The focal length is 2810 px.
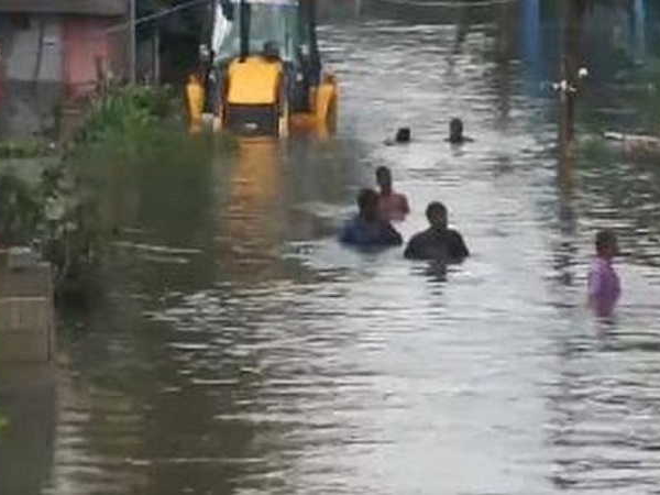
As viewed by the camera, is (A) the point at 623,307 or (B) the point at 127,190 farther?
(B) the point at 127,190

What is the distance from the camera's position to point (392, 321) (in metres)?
23.7

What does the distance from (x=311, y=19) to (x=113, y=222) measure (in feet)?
56.7

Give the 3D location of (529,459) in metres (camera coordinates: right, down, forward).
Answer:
(1.23, 1.30, 17.24)

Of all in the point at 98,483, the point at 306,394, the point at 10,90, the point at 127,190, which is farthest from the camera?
the point at 10,90

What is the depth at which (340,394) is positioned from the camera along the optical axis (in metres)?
19.8

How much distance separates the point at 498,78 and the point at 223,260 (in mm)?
24212

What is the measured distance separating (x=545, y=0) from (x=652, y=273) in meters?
40.5

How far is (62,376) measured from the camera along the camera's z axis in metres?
20.4

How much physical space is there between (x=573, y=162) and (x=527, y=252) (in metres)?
8.48

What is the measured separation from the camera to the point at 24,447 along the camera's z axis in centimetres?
1741

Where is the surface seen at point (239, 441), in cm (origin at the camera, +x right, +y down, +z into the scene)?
(-58, 124, 1788)

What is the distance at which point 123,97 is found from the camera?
40.3 meters

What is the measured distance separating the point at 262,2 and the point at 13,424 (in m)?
26.4

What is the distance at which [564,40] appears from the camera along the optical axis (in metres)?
44.1

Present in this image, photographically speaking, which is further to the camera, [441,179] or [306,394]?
[441,179]

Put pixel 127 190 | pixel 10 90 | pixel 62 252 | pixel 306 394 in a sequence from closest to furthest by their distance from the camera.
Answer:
1. pixel 306 394
2. pixel 62 252
3. pixel 127 190
4. pixel 10 90

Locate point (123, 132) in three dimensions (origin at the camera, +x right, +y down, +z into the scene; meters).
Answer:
(-2.77, -1.55, 37.78)

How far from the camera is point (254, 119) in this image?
40859 mm

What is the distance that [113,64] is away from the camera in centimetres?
4795

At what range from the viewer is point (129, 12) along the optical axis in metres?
47.3

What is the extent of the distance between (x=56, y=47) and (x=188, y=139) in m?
9.74
